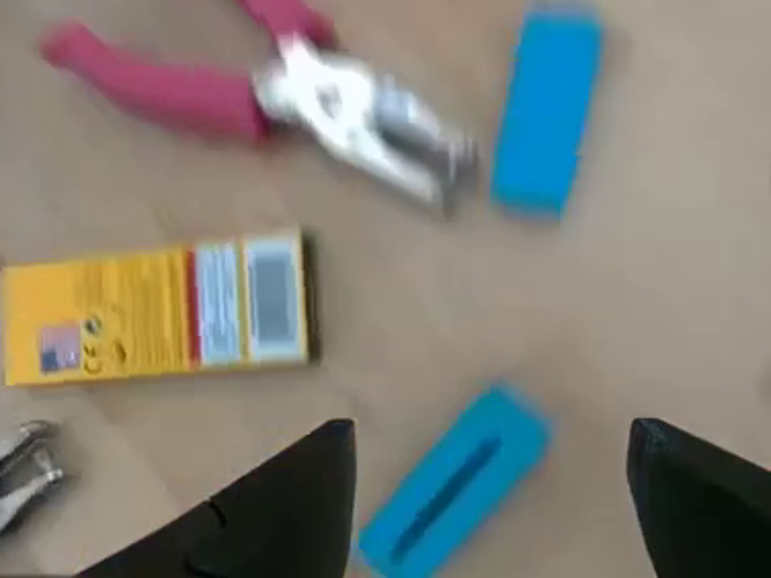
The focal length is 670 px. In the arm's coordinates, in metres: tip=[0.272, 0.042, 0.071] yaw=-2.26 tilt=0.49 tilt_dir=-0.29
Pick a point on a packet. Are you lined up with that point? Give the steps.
Packet: pixel (158, 310)
Where the gripper would land: (520, 422)
Error right in the picture ≈ -0.104 m
Error up in the picture ≈ 0.030 m
Picture right, in the arm's axes = (cos(yaw), sin(yaw)) = (cos(-2.26), sin(-2.26)) = (-0.636, -0.772)
Picture up, in the arm's axes = (-sin(yaw), cos(yaw)) = (0.772, -0.636)
Move = error right * picture right + error up * picture up = -0.104 * (-0.636, -0.772) + 0.030 * (0.772, -0.636) = (0.089, 0.061) m
Goal = tip + move = (0.272, 0.042) + (0.089, 0.061) = (0.361, 0.103) m
Length of the move = sqrt(0.089^2 + 0.061^2) = 0.108 m
Lined up (within 0.02 m)? 0.108 >= 0.02, so no
